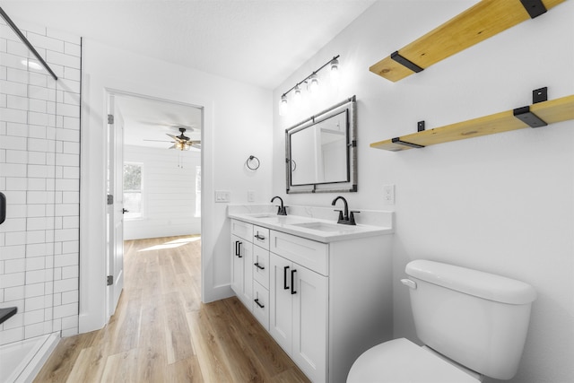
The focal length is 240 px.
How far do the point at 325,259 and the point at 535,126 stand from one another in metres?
1.01

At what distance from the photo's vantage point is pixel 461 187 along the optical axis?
1167 millimetres

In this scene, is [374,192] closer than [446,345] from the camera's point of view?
No

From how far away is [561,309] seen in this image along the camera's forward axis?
89 cm

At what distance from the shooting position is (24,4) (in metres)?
1.58

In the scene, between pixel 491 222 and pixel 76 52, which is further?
pixel 76 52

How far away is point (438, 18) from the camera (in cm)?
126

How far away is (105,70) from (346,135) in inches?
81.9

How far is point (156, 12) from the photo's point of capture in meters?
1.68

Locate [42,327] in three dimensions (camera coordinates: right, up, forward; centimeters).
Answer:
(-180, -100, 174)

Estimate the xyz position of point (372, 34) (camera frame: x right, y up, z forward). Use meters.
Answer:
(0.59, 1.08, 1.62)

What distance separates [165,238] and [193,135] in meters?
2.69

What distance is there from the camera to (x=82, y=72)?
191 cm

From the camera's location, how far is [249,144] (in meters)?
2.67

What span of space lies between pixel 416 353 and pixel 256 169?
215 centimetres

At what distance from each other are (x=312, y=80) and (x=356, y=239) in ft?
4.70

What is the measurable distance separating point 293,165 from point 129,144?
16.4 ft

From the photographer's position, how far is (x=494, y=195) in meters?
1.06

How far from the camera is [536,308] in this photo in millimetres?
946

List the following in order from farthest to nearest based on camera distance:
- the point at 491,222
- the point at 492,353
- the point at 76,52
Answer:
the point at 76,52
the point at 491,222
the point at 492,353

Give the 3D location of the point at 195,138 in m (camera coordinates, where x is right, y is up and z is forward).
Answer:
(-2.03, 1.18, 5.25)

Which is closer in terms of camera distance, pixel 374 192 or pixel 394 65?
pixel 394 65

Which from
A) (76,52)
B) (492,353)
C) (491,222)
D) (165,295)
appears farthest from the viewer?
(165,295)
